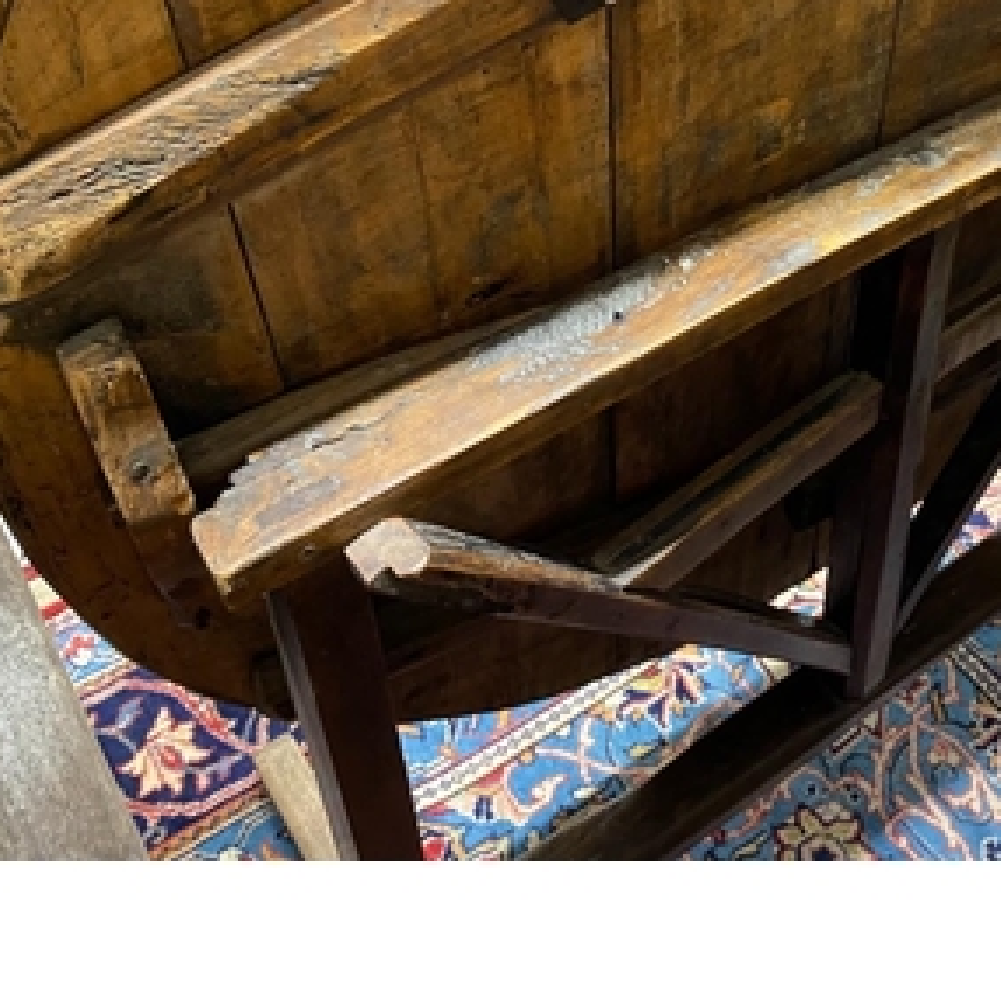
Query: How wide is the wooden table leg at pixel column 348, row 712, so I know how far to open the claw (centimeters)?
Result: ~6 cm
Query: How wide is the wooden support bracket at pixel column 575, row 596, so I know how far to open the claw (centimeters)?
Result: ~4 cm
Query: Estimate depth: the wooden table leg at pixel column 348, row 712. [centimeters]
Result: ~146 cm
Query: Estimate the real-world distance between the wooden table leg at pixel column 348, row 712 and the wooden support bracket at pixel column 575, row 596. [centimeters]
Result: ~18 cm
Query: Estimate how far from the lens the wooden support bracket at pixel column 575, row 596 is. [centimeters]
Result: ~152 cm
